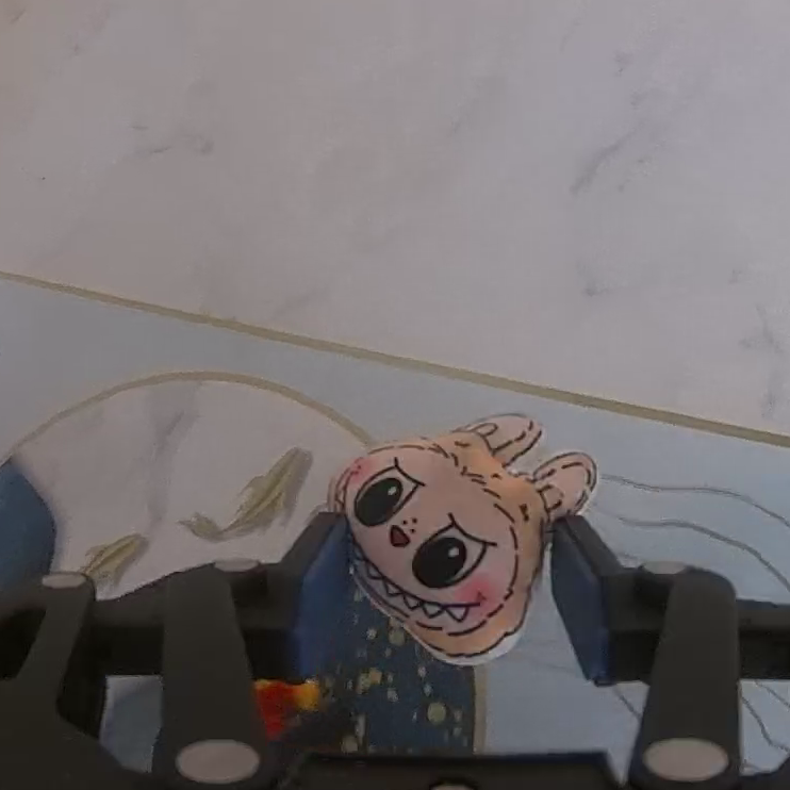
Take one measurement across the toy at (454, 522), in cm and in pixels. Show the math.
Physical size ≈ 4.0 cm
Edge pixels: (347, 468), (540, 566)
Apparent size = √((540 - 347)² + (566 - 468)²) = 216 px
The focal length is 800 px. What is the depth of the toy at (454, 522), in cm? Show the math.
Distance from the camera = focal length · physical size / apparent size = 800 · 4.0 / 216 = 14.8 cm
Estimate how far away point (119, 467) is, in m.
0.28
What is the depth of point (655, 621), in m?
0.10
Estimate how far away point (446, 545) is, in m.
0.14
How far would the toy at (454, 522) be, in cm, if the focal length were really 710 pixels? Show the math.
Distance from the camera = focal length · physical size / apparent size = 710 · 4.0 / 216 = 13.1 cm
